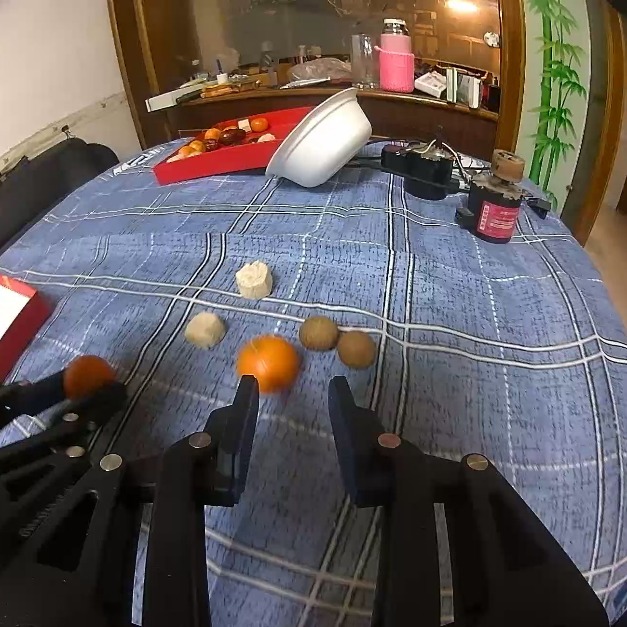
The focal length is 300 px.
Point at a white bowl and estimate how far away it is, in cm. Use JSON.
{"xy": [332, 133], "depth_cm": 24.5}
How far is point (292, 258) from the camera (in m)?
0.235
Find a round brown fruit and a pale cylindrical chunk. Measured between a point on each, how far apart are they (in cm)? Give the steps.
Round brown fruit: pixel (318, 333), depth ~ 16.6 cm
Pale cylindrical chunk: pixel (205, 329), depth ~ 18.0 cm
Difference in the image plane ~ 6.9 cm
Depth difference = 18.0 - 16.6 = 1.4 cm
Total distance = sqrt(difference in the image plane**2 + depth difference**2) = sqrt(6.9**2 + 1.4**2) = 7.0 cm
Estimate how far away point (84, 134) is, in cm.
100.3
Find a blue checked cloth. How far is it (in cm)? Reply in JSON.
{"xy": [506, 356], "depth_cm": 15.4}
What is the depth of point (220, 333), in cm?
18.6
